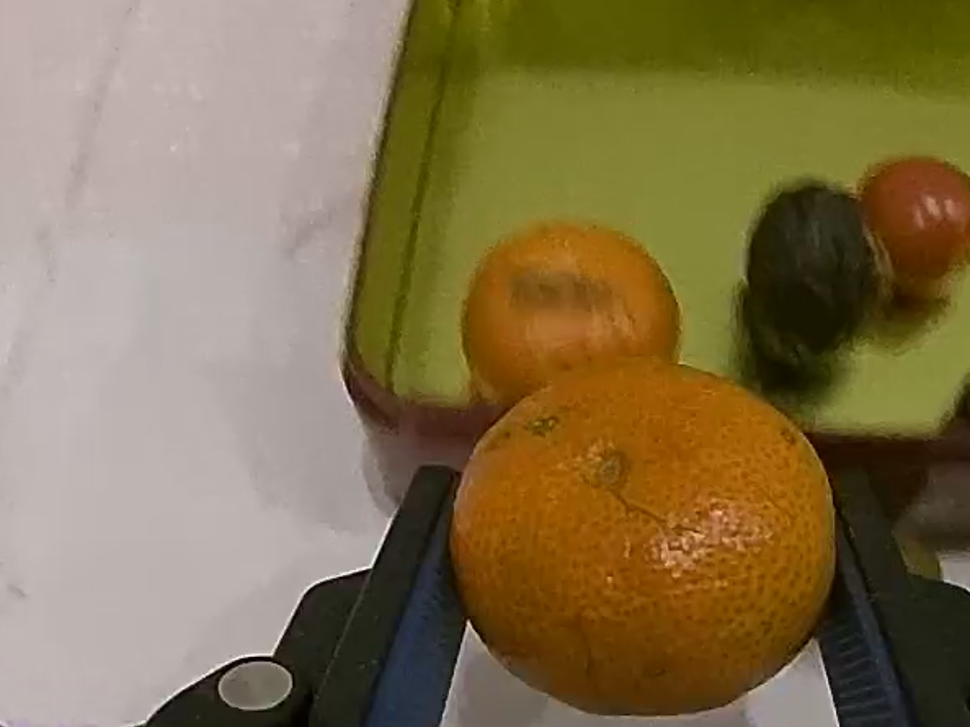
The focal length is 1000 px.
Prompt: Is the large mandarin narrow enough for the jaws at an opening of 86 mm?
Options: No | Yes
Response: Yes

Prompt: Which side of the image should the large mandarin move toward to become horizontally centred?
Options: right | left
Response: left

